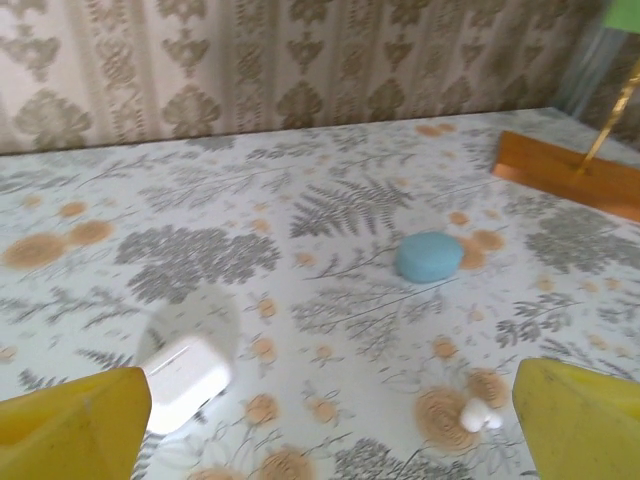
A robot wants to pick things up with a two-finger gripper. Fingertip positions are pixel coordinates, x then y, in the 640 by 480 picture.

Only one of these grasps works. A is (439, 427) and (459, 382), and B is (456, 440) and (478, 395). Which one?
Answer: B

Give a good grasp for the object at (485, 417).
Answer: [[460, 448], [485, 396]]

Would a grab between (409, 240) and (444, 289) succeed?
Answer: Yes

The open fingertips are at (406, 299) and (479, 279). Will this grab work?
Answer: No

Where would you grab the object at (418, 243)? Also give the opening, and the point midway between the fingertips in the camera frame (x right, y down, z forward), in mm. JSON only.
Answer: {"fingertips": [[386, 238], [472, 284]], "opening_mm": 86, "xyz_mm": [94, 18, 349]}

